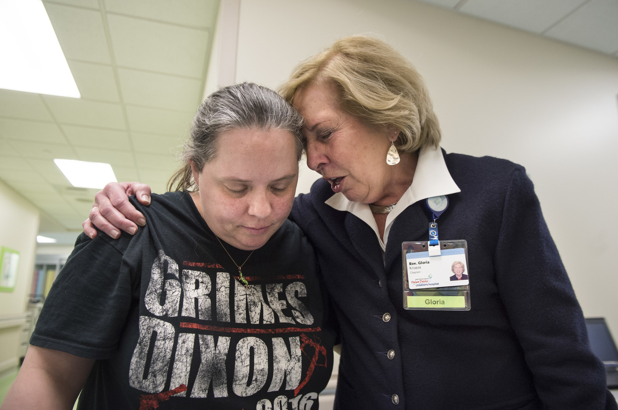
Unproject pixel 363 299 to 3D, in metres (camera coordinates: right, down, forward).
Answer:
(0.16, 0.27, 1.04)

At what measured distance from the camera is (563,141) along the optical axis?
8.68 feet

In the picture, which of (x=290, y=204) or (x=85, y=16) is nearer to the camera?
(x=290, y=204)

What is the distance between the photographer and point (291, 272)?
1081mm

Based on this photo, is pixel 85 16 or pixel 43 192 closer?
pixel 85 16

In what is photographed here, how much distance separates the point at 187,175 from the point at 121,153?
4058mm

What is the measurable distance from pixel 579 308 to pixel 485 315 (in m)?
0.21

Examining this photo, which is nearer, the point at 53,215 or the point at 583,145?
the point at 583,145

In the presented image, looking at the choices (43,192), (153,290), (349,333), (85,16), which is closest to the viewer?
(153,290)

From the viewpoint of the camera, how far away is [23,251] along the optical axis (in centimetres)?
661

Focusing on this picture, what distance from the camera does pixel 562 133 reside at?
2654mm

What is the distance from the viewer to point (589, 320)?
7.71ft

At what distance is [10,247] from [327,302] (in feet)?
23.2

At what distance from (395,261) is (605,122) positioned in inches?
115

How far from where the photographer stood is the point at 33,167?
5.03m

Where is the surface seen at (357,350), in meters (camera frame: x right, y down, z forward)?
(0.14, 0.43, 1.06)

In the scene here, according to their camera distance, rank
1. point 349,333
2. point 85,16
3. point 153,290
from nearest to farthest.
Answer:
point 153,290
point 349,333
point 85,16

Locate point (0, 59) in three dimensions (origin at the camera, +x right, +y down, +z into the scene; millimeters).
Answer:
(-2610, -1230, 3064)

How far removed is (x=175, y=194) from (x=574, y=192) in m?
2.79

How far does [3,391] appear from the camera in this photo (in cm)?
446

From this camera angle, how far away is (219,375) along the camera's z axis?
868 mm

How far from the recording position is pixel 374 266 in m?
1.01

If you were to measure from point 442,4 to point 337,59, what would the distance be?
73.0 inches
